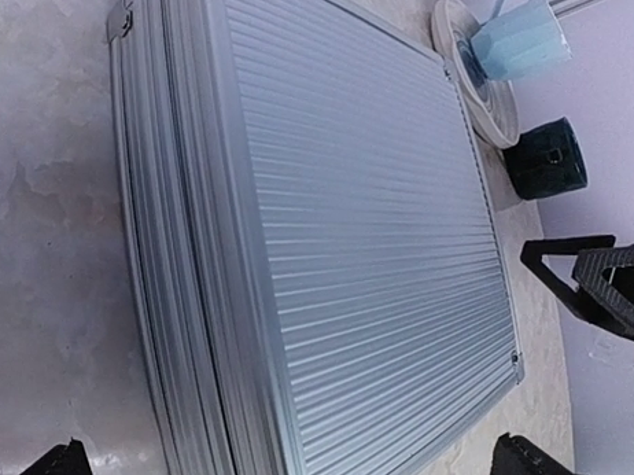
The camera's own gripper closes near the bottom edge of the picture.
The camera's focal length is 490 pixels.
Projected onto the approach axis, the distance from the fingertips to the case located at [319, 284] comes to 61 millimeters.
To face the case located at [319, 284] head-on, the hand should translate 10 millimeters to the right and 10 millimeters up.
